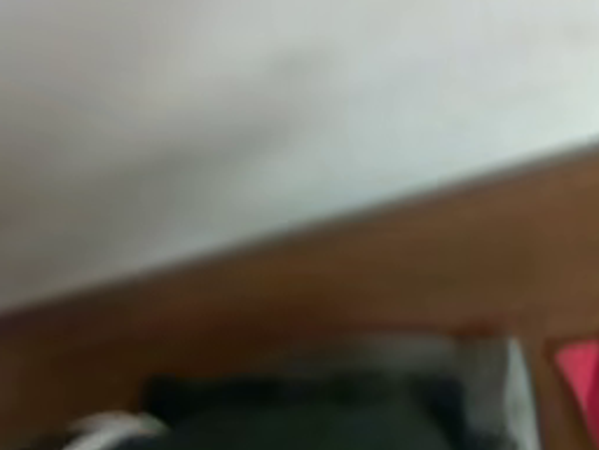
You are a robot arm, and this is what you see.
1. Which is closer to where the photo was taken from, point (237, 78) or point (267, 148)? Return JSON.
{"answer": "point (237, 78)"}
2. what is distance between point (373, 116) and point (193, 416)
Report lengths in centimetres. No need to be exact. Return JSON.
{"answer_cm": 19}
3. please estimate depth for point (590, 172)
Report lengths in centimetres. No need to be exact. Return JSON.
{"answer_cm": 49}
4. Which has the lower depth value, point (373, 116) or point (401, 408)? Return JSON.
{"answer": "point (401, 408)"}
